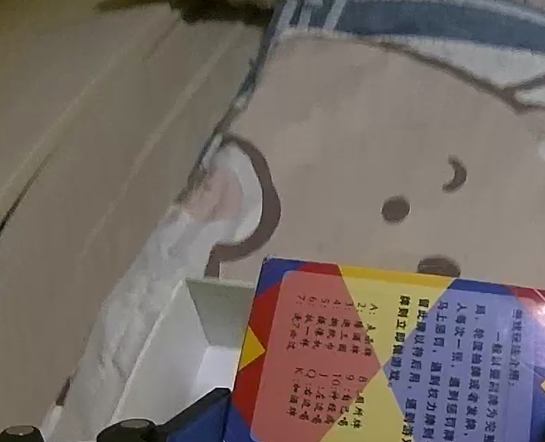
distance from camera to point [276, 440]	0.127 m
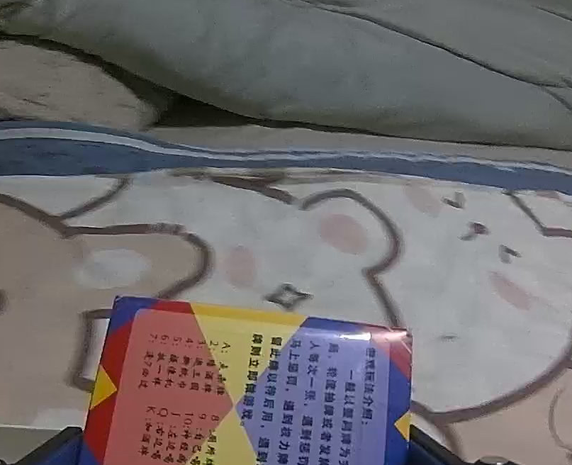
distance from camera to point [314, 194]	0.532 m
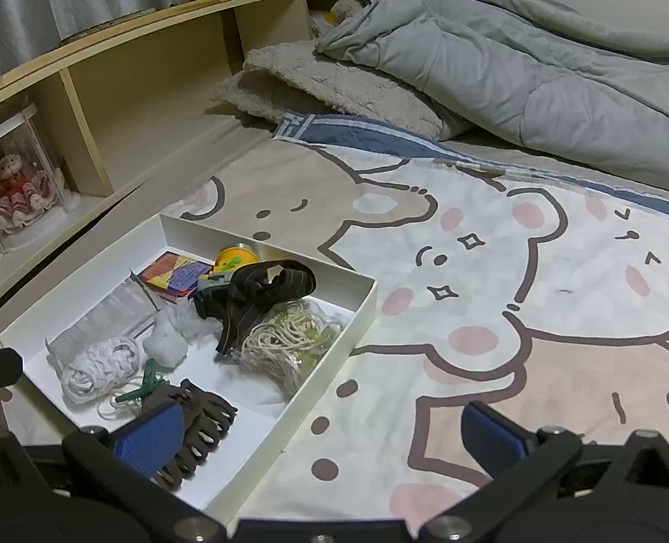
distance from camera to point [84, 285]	0.461 m
